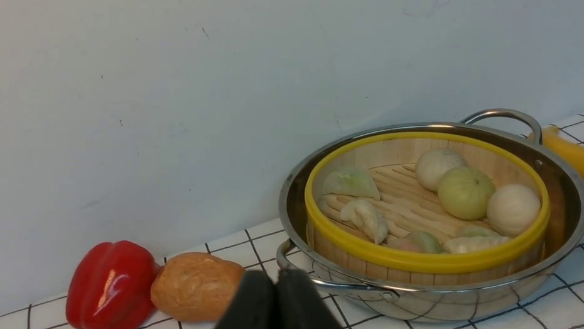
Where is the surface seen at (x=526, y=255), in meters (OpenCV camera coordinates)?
(0.191, 0.074, 0.474)

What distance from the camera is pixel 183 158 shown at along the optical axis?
586 mm

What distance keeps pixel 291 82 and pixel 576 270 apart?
0.323m

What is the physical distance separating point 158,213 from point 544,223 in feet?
1.221

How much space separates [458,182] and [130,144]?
1.049 feet

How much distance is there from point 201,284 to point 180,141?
15.4cm

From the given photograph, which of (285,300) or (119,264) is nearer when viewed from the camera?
(285,300)

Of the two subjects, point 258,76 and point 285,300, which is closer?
point 285,300

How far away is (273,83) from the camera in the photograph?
0.591 m

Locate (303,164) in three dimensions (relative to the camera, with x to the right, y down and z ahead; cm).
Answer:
(1.2, 0.0, 60.0)

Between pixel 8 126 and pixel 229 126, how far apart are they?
21.0 centimetres

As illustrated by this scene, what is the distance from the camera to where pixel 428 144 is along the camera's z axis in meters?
0.629

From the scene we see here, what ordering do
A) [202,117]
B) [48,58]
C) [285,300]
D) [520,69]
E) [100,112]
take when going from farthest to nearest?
1. [520,69]
2. [202,117]
3. [100,112]
4. [48,58]
5. [285,300]

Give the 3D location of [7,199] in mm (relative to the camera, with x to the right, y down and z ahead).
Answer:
(-271, 33, 529)

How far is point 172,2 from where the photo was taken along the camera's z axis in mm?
512

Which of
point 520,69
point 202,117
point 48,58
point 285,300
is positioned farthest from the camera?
point 520,69

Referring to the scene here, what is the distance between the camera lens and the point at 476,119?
69.6 centimetres

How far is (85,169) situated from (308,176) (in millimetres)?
224

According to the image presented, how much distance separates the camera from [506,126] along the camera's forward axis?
746mm

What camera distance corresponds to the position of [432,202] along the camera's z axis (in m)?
0.587

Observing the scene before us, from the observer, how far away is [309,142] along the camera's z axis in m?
0.642

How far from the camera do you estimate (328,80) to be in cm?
61.7

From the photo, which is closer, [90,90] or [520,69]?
[90,90]
